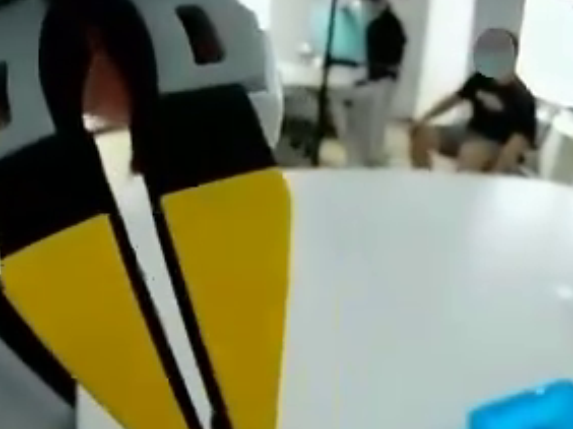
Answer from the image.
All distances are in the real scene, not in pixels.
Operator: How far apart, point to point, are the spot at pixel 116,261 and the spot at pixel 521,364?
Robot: 41.7 cm
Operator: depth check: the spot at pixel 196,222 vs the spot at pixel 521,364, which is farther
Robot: The spot at pixel 521,364
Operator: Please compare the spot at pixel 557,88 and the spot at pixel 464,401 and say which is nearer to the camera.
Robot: The spot at pixel 464,401
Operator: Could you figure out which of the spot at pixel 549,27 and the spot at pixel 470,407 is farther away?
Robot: The spot at pixel 549,27
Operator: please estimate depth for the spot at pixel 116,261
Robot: 7.4 cm
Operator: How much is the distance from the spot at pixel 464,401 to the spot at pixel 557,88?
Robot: 541.9 cm
